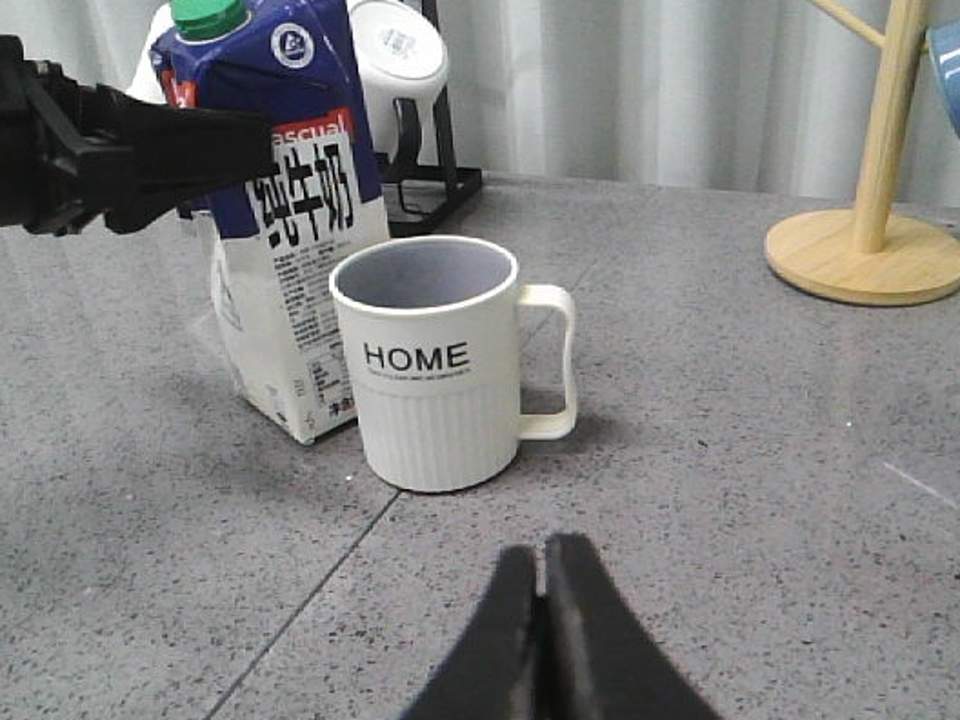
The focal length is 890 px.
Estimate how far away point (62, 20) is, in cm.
95.4
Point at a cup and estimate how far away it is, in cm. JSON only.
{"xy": [430, 382], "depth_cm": 37.8}
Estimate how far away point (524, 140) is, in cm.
80.7
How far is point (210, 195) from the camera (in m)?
0.38
